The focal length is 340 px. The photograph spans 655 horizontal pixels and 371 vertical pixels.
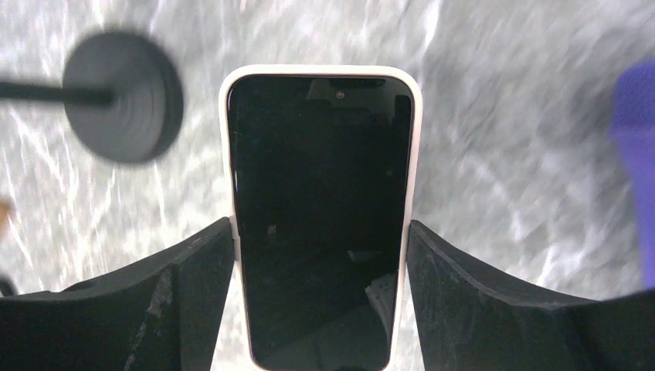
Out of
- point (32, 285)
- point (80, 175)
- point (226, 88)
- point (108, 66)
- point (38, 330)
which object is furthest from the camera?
point (32, 285)

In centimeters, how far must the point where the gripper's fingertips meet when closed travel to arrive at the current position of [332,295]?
3.1

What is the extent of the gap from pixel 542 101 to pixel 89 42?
1.072ft

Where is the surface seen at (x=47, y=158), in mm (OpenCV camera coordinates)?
(-271, -24, 314)

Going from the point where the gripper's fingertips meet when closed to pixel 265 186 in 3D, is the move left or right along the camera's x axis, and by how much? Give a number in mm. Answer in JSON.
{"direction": "left", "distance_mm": 21}

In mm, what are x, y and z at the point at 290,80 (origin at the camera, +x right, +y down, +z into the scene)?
(-15, -37, 119)

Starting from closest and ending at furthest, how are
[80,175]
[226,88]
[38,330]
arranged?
[38,330] → [226,88] → [80,175]

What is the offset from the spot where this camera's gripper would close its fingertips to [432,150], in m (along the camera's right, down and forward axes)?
(0.070, -0.040, 0.067)

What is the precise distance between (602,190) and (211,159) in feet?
0.866

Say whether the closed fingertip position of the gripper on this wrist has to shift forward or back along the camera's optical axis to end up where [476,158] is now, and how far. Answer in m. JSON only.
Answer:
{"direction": "forward", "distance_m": 0.060}

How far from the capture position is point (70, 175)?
309mm

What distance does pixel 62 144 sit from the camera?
305 millimetres

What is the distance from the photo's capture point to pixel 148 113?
25.2cm

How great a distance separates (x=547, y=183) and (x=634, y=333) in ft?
0.619

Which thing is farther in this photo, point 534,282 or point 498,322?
point 534,282

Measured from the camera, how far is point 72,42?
11.11 inches

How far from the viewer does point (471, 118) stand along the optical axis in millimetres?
206

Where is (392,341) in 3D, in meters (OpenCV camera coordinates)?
(0.028, 0.075, 0.160)

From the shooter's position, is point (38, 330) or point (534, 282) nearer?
point (38, 330)

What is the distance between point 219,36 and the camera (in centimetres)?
24.4

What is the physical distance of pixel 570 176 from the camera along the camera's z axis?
19.7 centimetres

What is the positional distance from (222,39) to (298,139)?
0.163m

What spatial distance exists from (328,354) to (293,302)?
3.5cm

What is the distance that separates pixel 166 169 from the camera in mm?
278

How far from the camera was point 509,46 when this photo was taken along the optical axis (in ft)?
0.637
